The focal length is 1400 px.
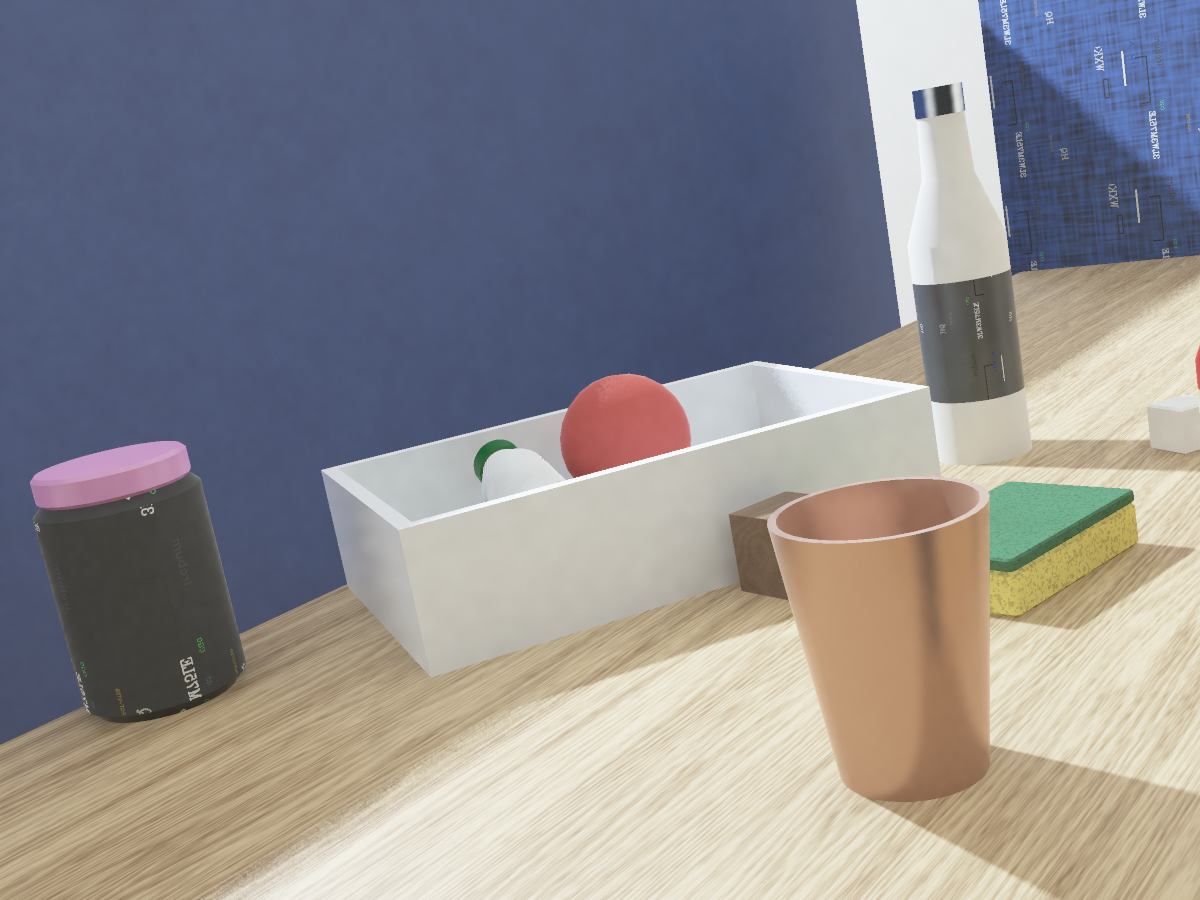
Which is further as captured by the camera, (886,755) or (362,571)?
(362,571)

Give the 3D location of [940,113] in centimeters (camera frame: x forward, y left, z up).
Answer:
(83.9, -20.4, 20.2)

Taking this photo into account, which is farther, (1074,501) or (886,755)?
(1074,501)

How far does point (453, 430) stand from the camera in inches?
46.69

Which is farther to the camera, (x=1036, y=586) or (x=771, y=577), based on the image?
(x=771, y=577)

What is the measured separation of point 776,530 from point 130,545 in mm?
345

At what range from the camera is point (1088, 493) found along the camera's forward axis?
0.68 m

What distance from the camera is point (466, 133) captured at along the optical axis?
1.20 metres

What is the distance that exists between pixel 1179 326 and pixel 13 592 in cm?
93.0

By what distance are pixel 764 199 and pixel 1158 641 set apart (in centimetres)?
106.8

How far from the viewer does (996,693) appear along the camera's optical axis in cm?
54.2

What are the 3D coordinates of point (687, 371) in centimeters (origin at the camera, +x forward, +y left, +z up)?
(145.0, -9.1, 8.1)

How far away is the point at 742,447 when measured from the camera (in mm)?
722

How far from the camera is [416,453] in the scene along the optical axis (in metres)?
0.86

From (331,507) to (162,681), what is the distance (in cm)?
18.7

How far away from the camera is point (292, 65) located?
105.7cm

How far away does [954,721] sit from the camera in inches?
18.24
